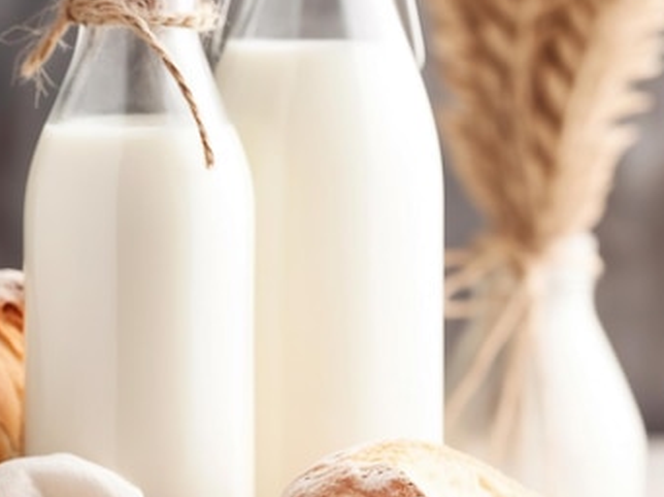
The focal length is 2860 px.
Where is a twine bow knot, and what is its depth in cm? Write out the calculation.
Pixel: (129, 18)
Endpoints: (53, 12), (210, 30)
Size in the image = sqrt((210 - 53)^2 + (30 - 12)^2) = 158 px
Actual size ≈ 5.3 cm
Depth = focal length * actual size / size in the image = 2860 * 5.3 / 158 = 95.9 cm
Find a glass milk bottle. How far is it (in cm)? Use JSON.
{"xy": [140, 247], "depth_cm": 95.8}
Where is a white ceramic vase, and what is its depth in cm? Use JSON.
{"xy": [554, 393], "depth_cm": 118.3}
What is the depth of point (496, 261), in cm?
120.3
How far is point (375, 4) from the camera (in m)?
1.02
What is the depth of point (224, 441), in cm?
97.5
